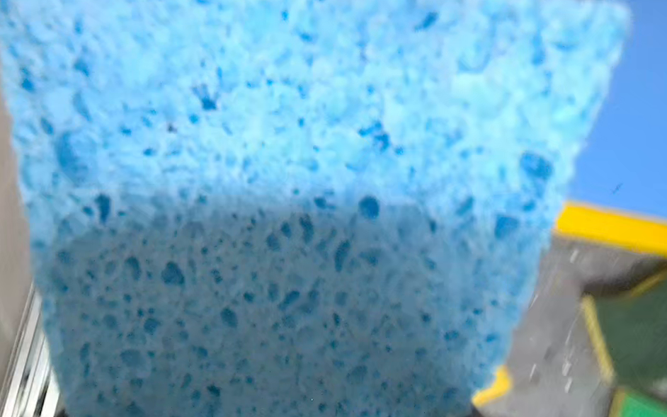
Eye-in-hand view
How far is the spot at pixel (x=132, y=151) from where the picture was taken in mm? 54
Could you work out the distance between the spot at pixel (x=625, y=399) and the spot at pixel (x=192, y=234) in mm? 499
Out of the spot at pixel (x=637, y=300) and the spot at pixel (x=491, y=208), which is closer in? spot at pixel (x=491, y=208)
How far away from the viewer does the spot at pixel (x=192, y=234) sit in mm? 60
